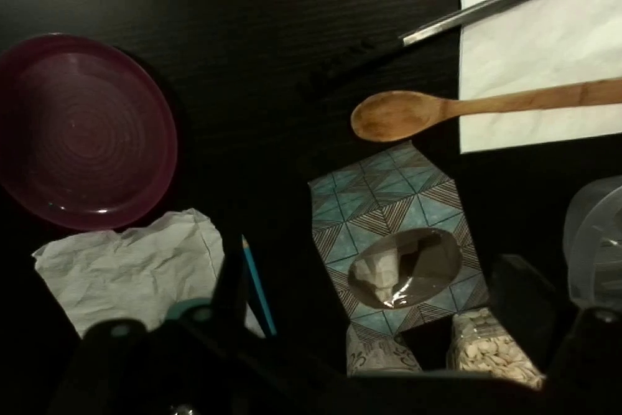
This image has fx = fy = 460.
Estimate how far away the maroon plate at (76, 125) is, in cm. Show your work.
Actual size ≈ 18.3 cm
Opposite edges: (8, 191), (145, 71)
Size in the image = √((145 - 8)² + (191 - 71)²) = 182 px
Distance from the camera = focal length × actual size / size in the image = 460 × 18.3 / 182 = 46.3 cm
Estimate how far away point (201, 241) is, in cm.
48.9
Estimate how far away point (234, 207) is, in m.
0.476
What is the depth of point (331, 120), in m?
0.440
